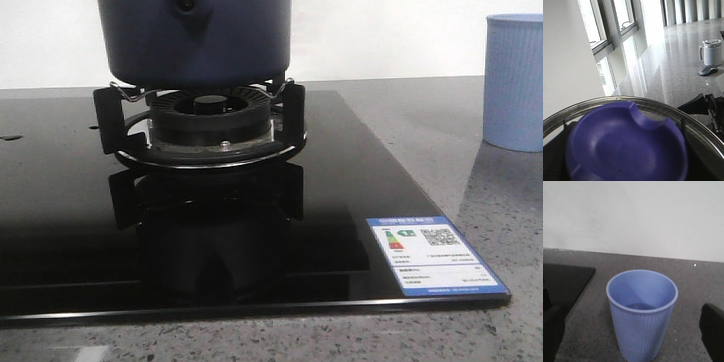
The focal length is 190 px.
What is the depth value of the dark computer mouse located at (708, 70)? Roughly is fine. Answer: 0.97 m, roughly.
Distance of the round purple-blue knob located at (626, 144) from the lens? Roughly is fine. Answer: About 0.10 m from the camera.
Give me the depth of the white mug located at (710, 52). Roughly is fine. Answer: The depth is 1.00 m.
Depth estimate for the surface at (593, 172), please. Roughly is fine. Answer: Around 0.09 m.
depth from camera for the surface at (689, 91)
Roughly is fine. Answer: About 0.86 m.
Between the surface at (576, 61) and the surface at (577, 150), which is at greater depth? Answer: The surface at (576, 61) is farther.
Which of the surface at (623, 83) and the surface at (688, 88) is at the greater distance from the camera? Answer: The surface at (623, 83) is further.
Distance of the surface at (583, 63) from the lens? Roughly is fine. Answer: The surface at (583, 63) sits about 0.74 m away.
